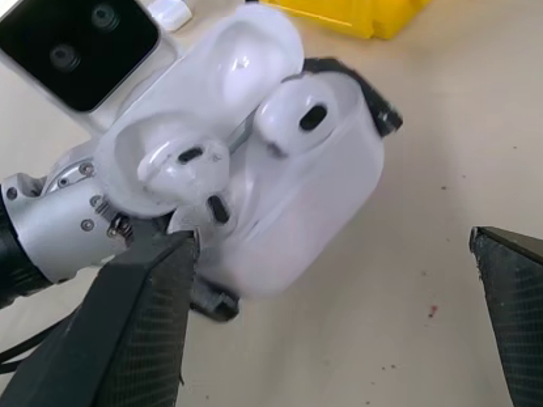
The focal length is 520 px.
Input: Estimate the camera's range to pixel (482, 50).
a) 0.176 m
b) 0.303 m
c) 0.525 m
d) 0.102 m
Output: b
Input: Estimate the camera's range to the earbuds located at (295, 118).
a) 0.240 m
b) 0.145 m
c) 0.053 m
d) 0.088 m
Output: b
Input: Estimate the camera's range to the white case located at (281, 186).
a) 0.146 m
b) 1.247 m
c) 0.299 m
d) 0.611 m
Output: a
Input: Estimate the camera's range to pixel (42, 219).
a) 0.234 m
b) 0.109 m
c) 0.160 m
Output: a
